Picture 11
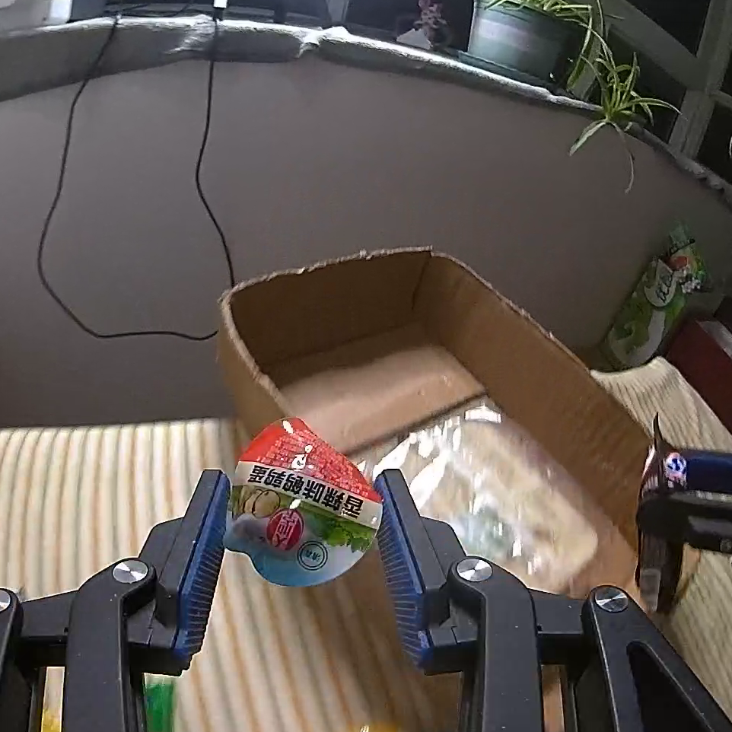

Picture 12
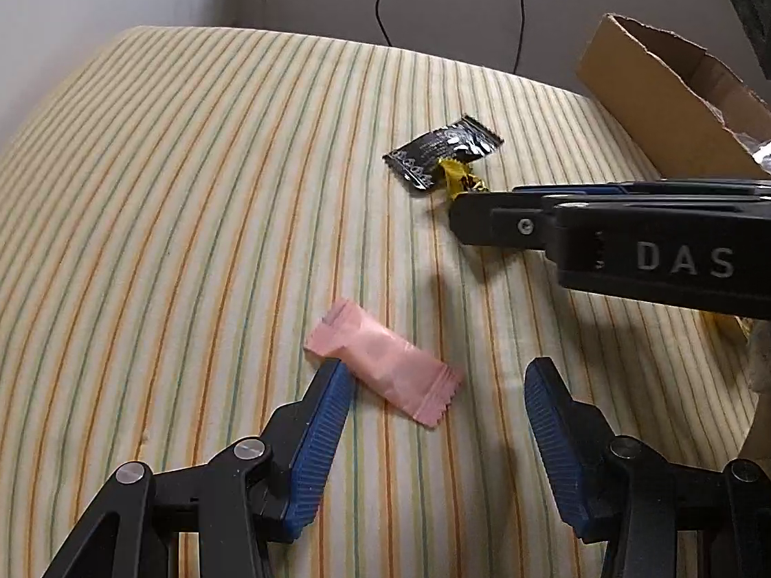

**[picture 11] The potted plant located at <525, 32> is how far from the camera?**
43.5 cm

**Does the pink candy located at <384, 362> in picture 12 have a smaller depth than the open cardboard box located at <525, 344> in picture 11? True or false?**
true

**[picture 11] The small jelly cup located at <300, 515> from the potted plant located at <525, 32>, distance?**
63.0 cm

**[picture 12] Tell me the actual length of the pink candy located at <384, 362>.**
4.8 cm

